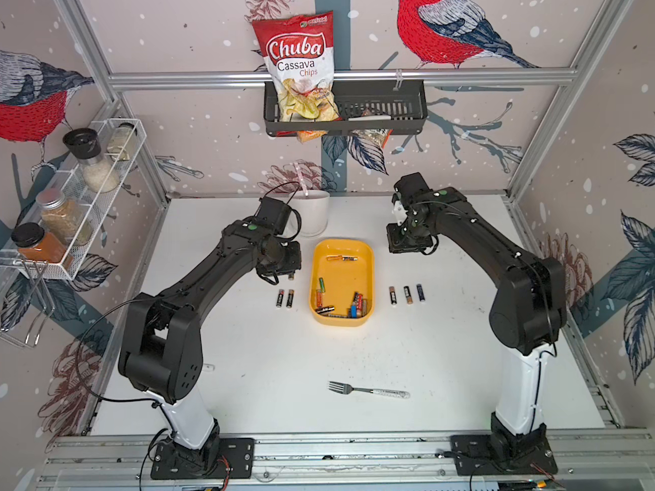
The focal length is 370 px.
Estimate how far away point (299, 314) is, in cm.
96.2
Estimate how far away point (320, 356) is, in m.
0.90
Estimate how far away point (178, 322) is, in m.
0.46
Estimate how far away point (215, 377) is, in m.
0.86
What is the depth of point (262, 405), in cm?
82.7
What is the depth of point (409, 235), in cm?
81.2
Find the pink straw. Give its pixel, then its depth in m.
(302, 185), 1.099 m
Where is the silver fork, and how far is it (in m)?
(345, 388), 0.836 m
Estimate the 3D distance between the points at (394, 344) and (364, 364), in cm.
9.2
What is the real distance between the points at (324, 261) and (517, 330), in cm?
60.1
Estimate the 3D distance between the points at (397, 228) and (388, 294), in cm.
22.4
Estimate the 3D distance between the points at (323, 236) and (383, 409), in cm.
49.9
